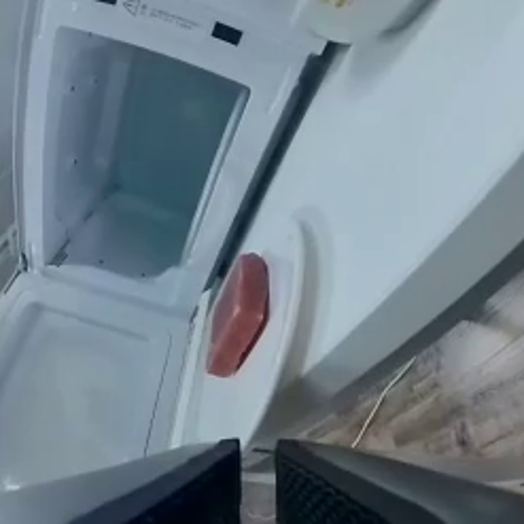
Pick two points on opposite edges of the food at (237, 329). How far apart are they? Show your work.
Actual span ≈ 7.5 cm
Edge pixels: (230, 376), (251, 253)
Apparent span = √((251 − 230)² + (376 − 253)²) = 125 px
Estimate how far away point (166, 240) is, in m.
0.523
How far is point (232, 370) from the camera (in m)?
0.190
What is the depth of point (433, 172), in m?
0.083
